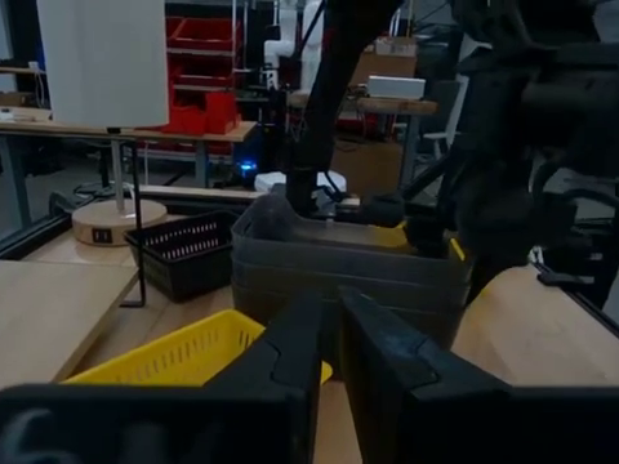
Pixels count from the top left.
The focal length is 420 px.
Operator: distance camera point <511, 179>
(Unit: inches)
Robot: 12.0
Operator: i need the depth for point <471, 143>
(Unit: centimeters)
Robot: 31.5
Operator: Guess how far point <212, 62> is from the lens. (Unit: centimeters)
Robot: 373.5
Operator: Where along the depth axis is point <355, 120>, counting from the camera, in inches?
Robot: 105.3
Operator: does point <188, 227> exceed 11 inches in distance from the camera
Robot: yes
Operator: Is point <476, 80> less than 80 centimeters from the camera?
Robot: yes
